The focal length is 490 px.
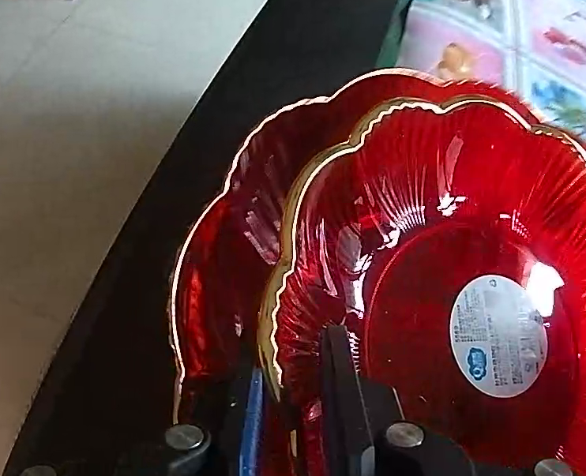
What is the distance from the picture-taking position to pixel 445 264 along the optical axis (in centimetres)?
16.1

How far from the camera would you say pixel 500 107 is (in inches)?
6.32

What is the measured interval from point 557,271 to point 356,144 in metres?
0.103

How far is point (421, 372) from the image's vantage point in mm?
144

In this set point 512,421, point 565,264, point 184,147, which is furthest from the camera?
point 184,147

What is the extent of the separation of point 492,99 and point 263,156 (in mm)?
87

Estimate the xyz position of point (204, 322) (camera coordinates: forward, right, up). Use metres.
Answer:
(0.117, -0.021, -0.021)

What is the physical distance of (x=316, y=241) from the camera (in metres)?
0.134

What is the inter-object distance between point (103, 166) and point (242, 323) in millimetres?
1004

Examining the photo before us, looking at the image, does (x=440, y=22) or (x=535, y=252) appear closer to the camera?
(x=535, y=252)

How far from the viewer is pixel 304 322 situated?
12.3 cm

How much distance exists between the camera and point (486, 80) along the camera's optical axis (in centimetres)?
25.5

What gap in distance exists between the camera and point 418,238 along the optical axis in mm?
162

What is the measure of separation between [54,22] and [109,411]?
4.576 feet

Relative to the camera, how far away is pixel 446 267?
161mm

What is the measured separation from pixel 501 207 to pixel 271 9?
166 mm

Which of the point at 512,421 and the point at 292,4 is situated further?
the point at 292,4

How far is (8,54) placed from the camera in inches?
43.82

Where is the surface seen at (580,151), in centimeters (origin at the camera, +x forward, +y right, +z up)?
(16.1, 11.0, 3.2)

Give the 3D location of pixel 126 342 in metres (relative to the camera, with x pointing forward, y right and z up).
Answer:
(0.159, -0.057, -0.036)

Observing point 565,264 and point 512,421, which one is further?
point 565,264

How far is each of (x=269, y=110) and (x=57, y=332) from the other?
0.808 meters

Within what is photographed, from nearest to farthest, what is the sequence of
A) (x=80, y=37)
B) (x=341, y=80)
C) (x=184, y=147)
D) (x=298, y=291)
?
(x=298, y=291), (x=184, y=147), (x=341, y=80), (x=80, y=37)
